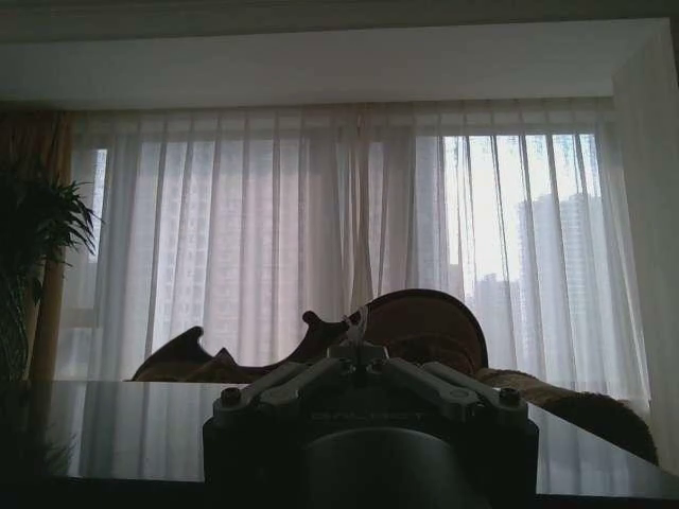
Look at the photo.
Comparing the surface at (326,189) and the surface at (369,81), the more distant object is the surface at (326,189).
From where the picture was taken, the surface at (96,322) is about two hundred sixty-four centimetres away.
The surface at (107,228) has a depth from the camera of two hundred seventy-four centimetres.
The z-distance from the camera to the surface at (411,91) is two hundred forty-six centimetres.
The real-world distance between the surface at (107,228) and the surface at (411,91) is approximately two hundred thirteen centimetres.
